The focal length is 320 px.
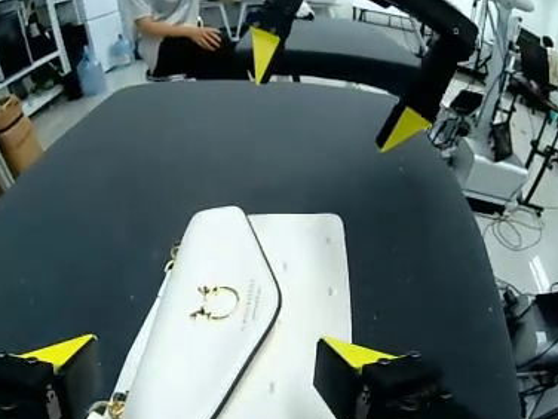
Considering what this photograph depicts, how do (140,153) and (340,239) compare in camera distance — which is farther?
(140,153)

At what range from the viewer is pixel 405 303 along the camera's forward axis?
10.50 inches

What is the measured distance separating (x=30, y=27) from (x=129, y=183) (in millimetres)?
3468

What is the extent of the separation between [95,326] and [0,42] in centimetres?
331.0

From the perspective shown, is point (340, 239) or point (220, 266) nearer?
point (220, 266)

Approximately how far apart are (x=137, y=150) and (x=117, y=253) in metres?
0.210

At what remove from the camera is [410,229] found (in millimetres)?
339

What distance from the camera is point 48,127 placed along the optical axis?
2314mm

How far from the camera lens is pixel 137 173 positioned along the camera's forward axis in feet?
1.292

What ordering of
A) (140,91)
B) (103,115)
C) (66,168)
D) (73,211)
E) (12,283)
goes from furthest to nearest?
(140,91) > (103,115) > (66,168) > (73,211) > (12,283)

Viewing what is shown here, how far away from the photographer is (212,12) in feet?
12.448

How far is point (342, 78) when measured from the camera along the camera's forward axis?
100.1 cm

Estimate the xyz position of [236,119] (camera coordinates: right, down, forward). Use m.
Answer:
(-0.068, -0.154, 0.519)

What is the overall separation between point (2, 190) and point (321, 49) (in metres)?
1.211

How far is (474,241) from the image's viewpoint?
33.3cm

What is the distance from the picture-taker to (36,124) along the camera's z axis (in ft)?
7.926

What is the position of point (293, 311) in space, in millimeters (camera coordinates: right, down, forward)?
(10, 63, 189)

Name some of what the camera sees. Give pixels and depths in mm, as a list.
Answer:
- gold clasp (214, 303): 191 mm
